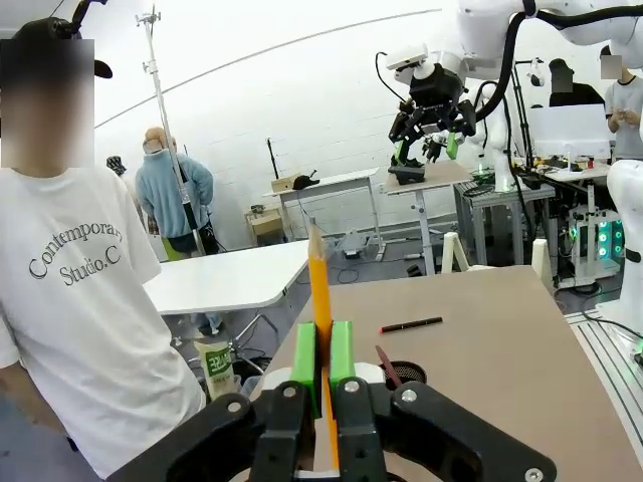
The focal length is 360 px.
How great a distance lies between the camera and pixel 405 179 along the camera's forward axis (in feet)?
8.354

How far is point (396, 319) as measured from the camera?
30.66 inches

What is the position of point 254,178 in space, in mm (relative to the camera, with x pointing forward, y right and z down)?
(4676, -927, -960)

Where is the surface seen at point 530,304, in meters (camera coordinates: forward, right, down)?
(0.689, 0.441, 0.115)

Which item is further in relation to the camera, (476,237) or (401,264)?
(401,264)

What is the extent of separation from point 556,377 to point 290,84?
440.6 centimetres

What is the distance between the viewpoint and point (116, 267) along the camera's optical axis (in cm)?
58.7

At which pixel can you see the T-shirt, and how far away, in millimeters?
[80,341], 498 millimeters

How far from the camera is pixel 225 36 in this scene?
160.79 inches

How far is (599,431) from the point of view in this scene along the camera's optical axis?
13.53 inches

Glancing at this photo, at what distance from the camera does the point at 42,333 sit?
450 millimetres

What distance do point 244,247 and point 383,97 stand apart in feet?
9.008

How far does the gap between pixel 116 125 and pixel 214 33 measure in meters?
2.199

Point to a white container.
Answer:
[219,367]

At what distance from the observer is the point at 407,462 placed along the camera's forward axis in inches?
16.29

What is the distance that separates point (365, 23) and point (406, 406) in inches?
179.94

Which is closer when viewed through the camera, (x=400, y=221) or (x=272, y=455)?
(x=272, y=455)

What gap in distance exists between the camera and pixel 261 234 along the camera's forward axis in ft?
13.779

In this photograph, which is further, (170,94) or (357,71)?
(170,94)
